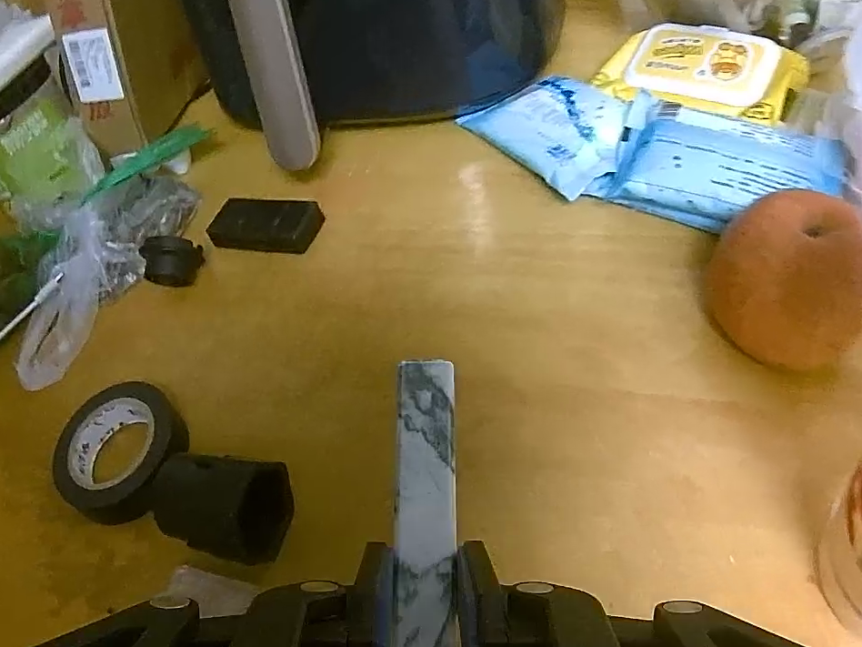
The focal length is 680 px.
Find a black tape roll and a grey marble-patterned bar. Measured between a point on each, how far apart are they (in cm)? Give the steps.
Black tape roll: at (116, 500), depth ≈ 28.9 cm
Grey marble-patterned bar: at (425, 525), depth ≈ 13.4 cm
Difference across the image ≈ 14.4 cm
Depth difference = 28.9 − 13.4 = 15.5 cm
Distance = √(difference across the image² + depth difference²) = √(14.4² + 15.5²) = 21.2 cm
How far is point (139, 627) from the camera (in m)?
0.083
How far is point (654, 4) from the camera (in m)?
0.410
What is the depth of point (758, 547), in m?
0.239
